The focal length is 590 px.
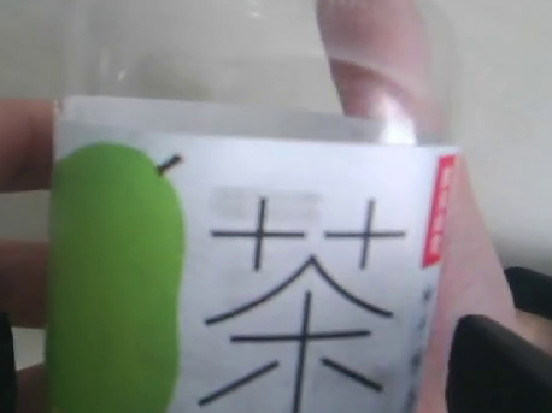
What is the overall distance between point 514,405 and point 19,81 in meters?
0.161

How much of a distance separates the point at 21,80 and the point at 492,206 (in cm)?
17.2

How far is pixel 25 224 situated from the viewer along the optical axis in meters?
0.194

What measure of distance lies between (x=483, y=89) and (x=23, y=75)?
15.6 centimetres

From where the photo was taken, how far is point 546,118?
224mm

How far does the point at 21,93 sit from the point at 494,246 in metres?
0.178

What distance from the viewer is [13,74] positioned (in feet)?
0.597

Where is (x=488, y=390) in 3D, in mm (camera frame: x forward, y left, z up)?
(108, -37, -32)

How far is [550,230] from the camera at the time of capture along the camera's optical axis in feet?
0.775

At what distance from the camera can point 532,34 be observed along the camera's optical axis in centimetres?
21.5

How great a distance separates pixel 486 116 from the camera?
21.9 cm

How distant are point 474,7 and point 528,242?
0.090 m

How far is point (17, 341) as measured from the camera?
0.202 metres

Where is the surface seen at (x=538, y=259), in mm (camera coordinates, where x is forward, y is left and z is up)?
(238, -100, -20)

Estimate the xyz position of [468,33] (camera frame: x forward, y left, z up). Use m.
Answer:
(0.210, -0.066, 0.060)

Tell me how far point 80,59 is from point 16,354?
104 millimetres

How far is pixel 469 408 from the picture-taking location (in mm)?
116

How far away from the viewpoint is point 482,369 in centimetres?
11.0
